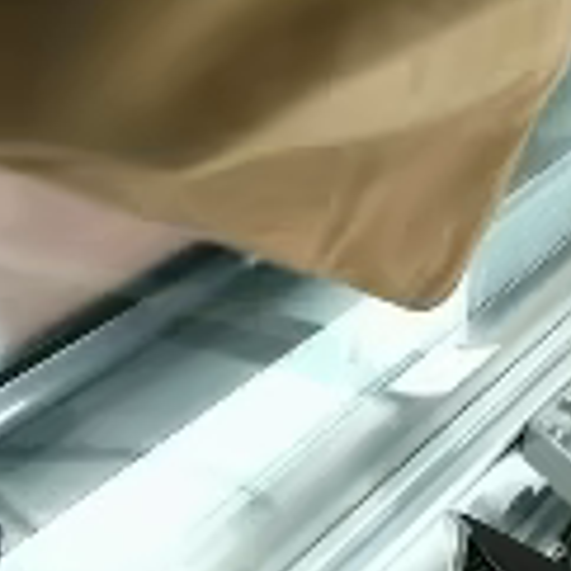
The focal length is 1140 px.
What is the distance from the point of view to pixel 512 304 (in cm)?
40.3

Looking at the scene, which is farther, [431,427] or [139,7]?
[431,427]

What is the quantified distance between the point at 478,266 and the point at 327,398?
78mm

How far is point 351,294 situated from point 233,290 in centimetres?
3.8

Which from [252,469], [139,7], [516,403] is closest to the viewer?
[139,7]

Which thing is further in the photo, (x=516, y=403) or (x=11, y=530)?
(x=516, y=403)

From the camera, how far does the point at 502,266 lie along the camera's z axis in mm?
381

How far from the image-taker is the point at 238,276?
0.29 meters

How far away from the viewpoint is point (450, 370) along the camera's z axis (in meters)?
0.38

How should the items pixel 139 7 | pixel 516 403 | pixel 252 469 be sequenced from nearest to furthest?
pixel 139 7 < pixel 252 469 < pixel 516 403

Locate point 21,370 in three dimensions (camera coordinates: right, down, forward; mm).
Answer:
(-57, 18, 242)

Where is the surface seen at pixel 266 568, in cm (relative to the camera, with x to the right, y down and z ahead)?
(-0.5, 8.5, 33.6)

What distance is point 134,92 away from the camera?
22.0 centimetres

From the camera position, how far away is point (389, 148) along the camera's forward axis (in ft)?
0.98

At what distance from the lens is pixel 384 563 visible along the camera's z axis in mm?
368

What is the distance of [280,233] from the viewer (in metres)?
0.28

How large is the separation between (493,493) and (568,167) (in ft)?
0.49

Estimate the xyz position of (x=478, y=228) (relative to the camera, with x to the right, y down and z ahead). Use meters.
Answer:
(0.058, -0.017, 0.349)

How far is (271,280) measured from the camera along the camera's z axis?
0.980 ft

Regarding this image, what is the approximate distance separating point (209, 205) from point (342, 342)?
0.07m

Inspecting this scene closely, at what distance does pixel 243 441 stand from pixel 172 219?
2.55 inches

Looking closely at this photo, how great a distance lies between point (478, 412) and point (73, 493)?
7.85 inches
